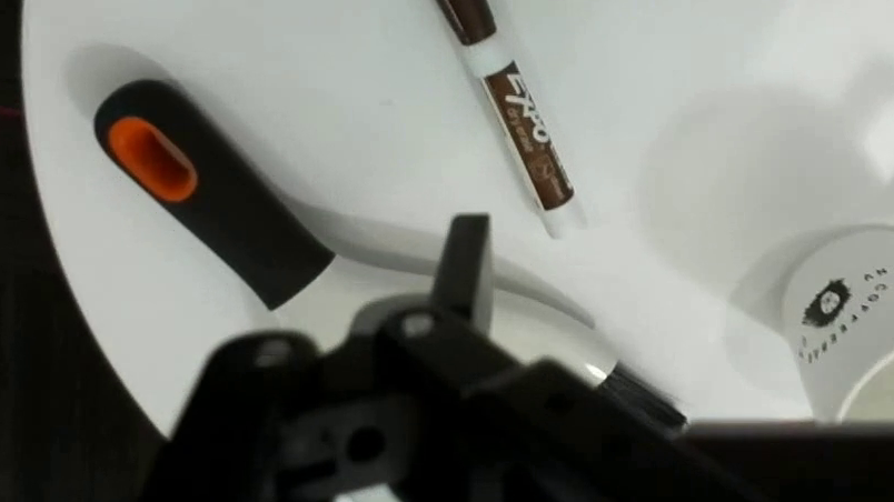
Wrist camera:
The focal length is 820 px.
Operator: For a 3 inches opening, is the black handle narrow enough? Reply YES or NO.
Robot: YES
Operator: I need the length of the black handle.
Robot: Around 4 inches
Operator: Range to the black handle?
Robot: Around 12 inches
